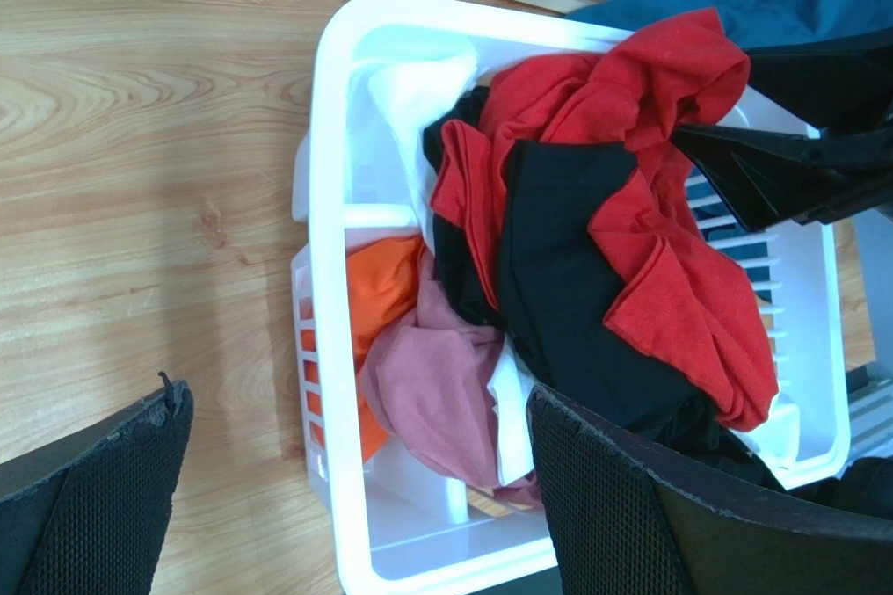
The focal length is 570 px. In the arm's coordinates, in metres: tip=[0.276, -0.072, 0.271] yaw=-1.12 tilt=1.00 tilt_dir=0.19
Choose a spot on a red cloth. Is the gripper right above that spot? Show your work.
Red cloth: at (667, 80)
Spot straight below the gripper: (214, 373)
Offset right in the image ≈ 0.228 m
Offset up in the image ≈ 0.175 m
Image right, in the arm's axes = (cos(yaw), sin(yaw)) = (cos(-1.12), sin(-1.12)) = (0.436, -0.900)
Image up, in the arm's axes = (-sin(yaw), cos(yaw)) = (0.900, 0.436)
Move = offset right · image right + offset up · image up = 0.228 · (0.436, -0.900) + 0.175 · (0.900, 0.436) = (0.257, -0.129) m
Target = tip + move = (0.276, -0.072) + (0.257, -0.129) = (0.533, -0.201) m
Distance to move = √(0.257² + (-0.129)²) = 0.288 m
Lined up (within 0.02 m)? 0.288 ≥ 0.02, so no
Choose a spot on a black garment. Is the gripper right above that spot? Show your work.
Black garment: at (456, 271)
Spot straight below the gripper: (214, 373)
Offset right in the image ≈ 0.119 m
Offset up in the image ≈ 0.062 m
Image right, in the arm's axes = (cos(yaw), sin(yaw)) = (cos(-1.12), sin(-1.12)) = (0.436, -0.900)
Image up, in the arm's axes = (-sin(yaw), cos(yaw)) = (0.900, 0.436)
Move = offset right · image right + offset up · image up = 0.119 · (0.436, -0.900) + 0.062 · (0.900, 0.436) = (0.108, -0.080) m
Target = tip + move = (0.276, -0.072) + (0.108, -0.080) = (0.384, -0.152) m
Distance to move = √(0.108² + (-0.080)²) = 0.134 m
Lined up (within 0.02 m)? 0.134 ≥ 0.02, so no
